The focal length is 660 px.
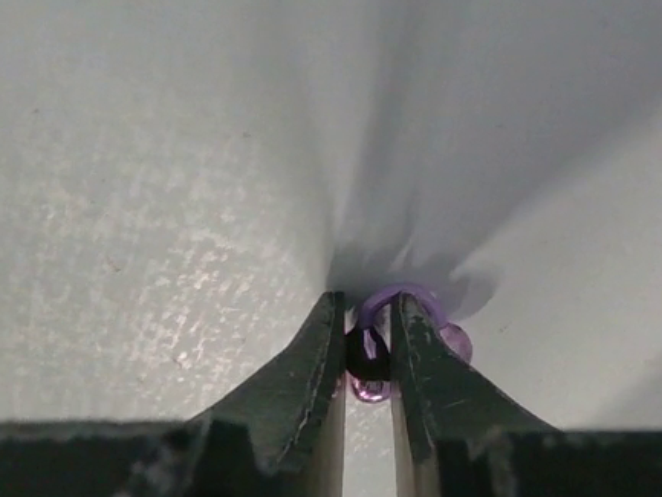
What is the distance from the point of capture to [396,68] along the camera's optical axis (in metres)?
0.111

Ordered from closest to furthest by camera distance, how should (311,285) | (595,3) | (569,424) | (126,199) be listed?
(595,3) < (126,199) < (311,285) < (569,424)

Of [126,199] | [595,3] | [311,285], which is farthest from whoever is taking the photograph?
[311,285]

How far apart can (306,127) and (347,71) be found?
0.013 meters

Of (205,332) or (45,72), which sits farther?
(205,332)

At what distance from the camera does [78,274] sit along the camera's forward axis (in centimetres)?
14.0

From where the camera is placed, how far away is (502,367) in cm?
17.5

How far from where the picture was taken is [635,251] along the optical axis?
0.147 meters

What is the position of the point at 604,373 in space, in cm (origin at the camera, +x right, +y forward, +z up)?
(7.7, 18.2, -3.5)

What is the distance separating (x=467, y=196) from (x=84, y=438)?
0.351 feet

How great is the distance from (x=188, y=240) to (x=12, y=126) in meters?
0.038

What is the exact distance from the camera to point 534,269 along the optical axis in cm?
14.9

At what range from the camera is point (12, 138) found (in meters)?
0.116

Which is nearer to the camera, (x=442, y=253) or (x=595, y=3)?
(x=595, y=3)

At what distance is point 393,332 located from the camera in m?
0.126

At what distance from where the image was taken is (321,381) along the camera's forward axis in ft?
0.304

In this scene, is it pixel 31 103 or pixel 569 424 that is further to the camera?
pixel 569 424

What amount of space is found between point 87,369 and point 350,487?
95 mm

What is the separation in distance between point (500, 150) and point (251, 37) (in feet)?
0.168

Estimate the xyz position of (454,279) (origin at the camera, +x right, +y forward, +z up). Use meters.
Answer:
(0.029, 0.149, -0.007)

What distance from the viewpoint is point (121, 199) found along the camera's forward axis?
0.416ft

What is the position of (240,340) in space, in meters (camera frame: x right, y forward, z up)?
(-0.021, 0.159, -0.022)

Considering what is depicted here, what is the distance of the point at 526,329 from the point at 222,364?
77 millimetres
